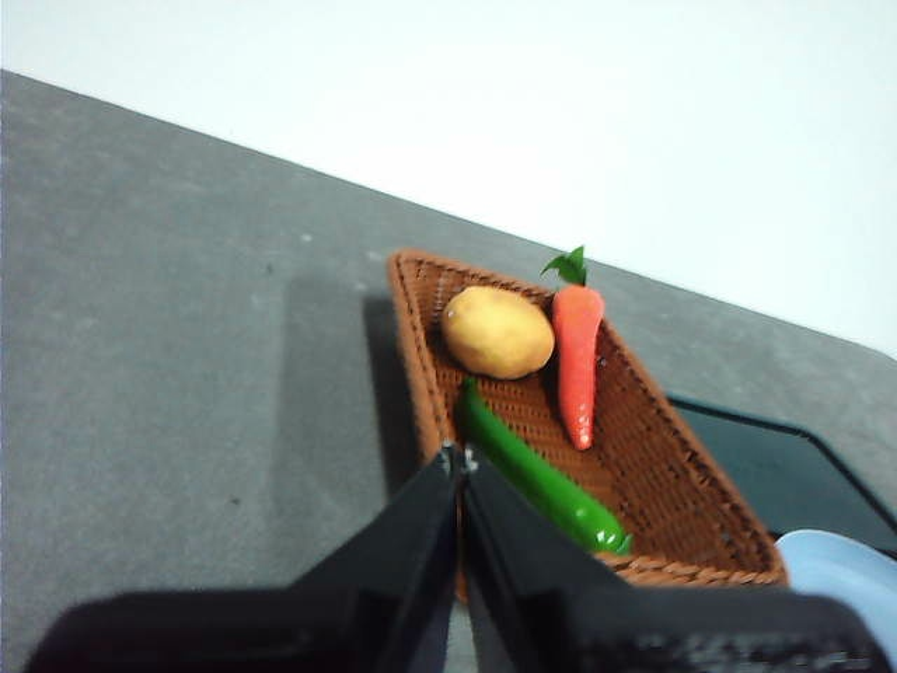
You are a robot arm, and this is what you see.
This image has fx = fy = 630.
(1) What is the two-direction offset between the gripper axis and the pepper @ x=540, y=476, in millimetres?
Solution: 43 mm to the right, 120 mm down
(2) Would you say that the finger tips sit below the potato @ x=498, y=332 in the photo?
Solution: yes
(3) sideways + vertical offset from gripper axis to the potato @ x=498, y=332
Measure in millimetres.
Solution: 26 mm to the right, 77 mm down
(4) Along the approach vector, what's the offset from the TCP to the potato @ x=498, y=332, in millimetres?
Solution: 300 mm
